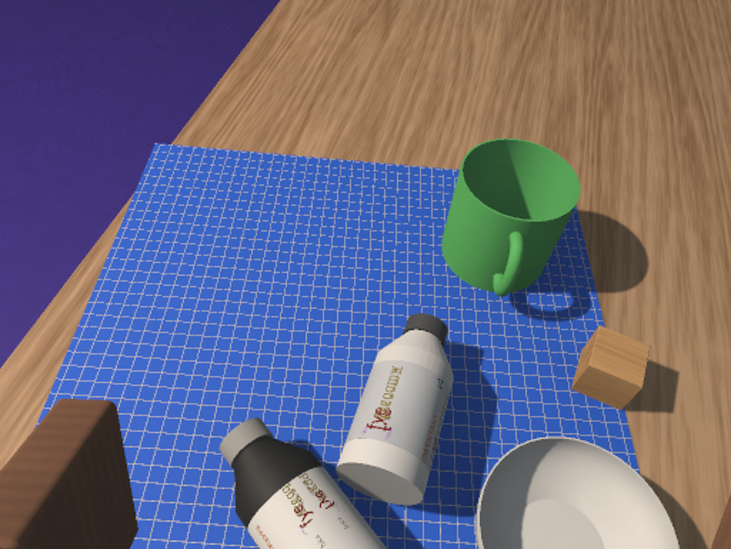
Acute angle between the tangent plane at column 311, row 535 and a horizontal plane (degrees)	9 degrees
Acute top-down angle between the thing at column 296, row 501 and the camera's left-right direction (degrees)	50 degrees
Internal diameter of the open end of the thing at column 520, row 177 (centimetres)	8.6 cm
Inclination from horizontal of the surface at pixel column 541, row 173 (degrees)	90 degrees
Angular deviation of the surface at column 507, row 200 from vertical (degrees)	0 degrees
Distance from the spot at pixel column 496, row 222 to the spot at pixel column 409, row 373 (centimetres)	13.0 cm
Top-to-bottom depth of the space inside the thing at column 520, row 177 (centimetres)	7.9 cm
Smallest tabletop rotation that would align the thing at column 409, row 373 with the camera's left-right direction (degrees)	72 degrees
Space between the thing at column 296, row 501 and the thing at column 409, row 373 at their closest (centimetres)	0.6 cm
